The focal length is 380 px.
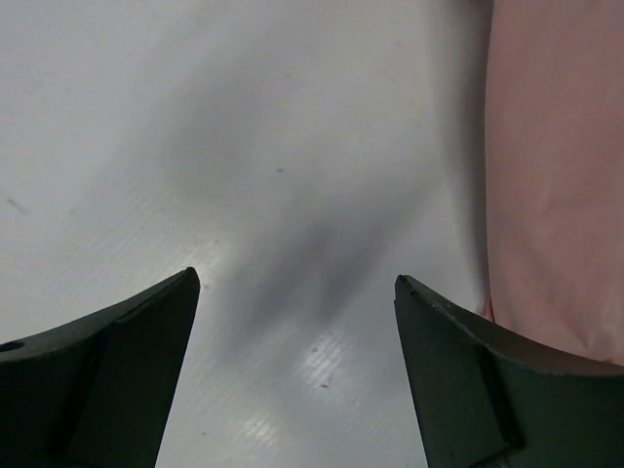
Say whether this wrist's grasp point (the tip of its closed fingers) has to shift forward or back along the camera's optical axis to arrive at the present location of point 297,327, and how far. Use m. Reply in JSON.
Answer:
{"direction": "forward", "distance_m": 0.097}

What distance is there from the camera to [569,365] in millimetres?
67

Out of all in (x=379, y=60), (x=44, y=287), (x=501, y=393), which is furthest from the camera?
(x=379, y=60)

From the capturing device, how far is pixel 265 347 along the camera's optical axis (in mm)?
243

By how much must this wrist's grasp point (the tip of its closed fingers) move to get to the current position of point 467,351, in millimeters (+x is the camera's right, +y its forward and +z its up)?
(40, -68, -7)

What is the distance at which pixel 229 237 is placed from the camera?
24.4 cm

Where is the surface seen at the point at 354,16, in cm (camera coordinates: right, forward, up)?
(3.0, 26.2, 15.2)

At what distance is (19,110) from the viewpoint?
232mm

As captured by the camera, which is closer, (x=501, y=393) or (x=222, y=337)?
(x=501, y=393)

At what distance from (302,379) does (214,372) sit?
56mm

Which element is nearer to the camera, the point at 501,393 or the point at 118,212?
the point at 501,393

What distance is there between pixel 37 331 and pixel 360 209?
213 mm

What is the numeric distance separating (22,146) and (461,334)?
267mm

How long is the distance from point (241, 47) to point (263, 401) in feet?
0.757

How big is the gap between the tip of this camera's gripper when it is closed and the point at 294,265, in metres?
0.099

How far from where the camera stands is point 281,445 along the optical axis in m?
0.241

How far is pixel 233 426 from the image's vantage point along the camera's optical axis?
0.780 feet

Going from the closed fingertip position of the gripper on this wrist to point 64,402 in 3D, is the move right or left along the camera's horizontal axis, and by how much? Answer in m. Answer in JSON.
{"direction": "left", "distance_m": 0.040}

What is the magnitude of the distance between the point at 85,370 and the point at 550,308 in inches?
8.88

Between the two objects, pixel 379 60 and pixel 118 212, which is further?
pixel 379 60

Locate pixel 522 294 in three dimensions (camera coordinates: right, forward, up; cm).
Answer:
(12.7, 22.7, -3.5)

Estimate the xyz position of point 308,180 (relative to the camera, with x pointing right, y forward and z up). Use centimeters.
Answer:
(-0.1, 25.2, 3.7)

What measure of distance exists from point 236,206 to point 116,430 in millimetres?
169

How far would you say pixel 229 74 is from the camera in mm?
249

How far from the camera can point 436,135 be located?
0.265 meters

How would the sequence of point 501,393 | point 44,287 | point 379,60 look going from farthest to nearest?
point 379,60, point 44,287, point 501,393

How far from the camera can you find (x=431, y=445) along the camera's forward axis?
0.106 meters
